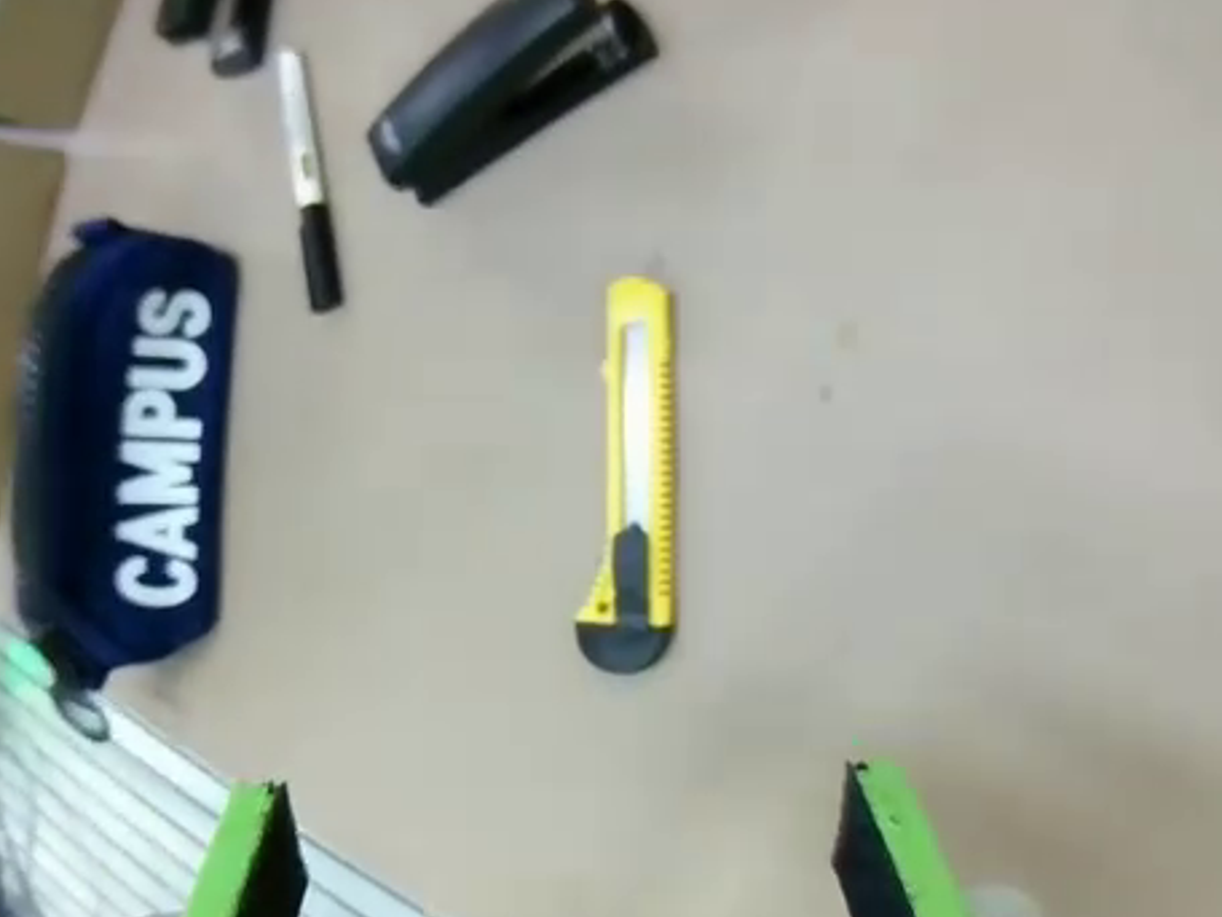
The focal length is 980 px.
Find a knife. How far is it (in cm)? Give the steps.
Location: (636, 462)
Edges: (625, 277), (625, 674)
Span in the image = 674 - 277 = 397 px
True span: about 14.7 cm
Distance = focal length * true span / span in the image = 980 * 14.7 / 397 = 36.3 cm
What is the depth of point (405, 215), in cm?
40.6
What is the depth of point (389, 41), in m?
0.41
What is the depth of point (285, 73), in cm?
42.7
